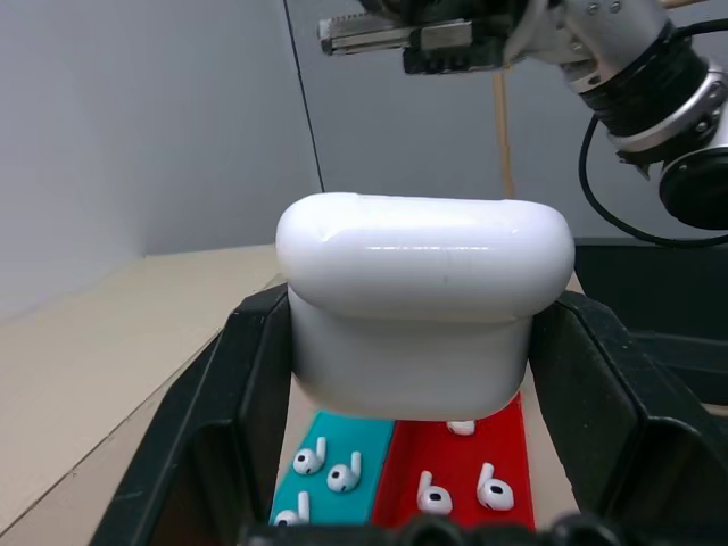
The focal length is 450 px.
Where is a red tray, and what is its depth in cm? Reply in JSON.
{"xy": [423, 444], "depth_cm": 27.2}
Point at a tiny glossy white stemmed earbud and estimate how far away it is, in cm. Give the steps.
Pixel: (433, 497)
Edge pixels: (418, 493), (448, 493)
Size in the image = 448 - 418 = 30 px
Physical size ≈ 1.6 cm
Distance from the camera = focal length · physical size / size in the image = 450 · 1.6 / 30 = 24.0 cm
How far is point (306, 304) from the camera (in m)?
0.084
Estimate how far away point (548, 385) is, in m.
0.085
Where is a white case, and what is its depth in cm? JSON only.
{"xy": [415, 295], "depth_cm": 7.2}
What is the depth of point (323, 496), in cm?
24.8
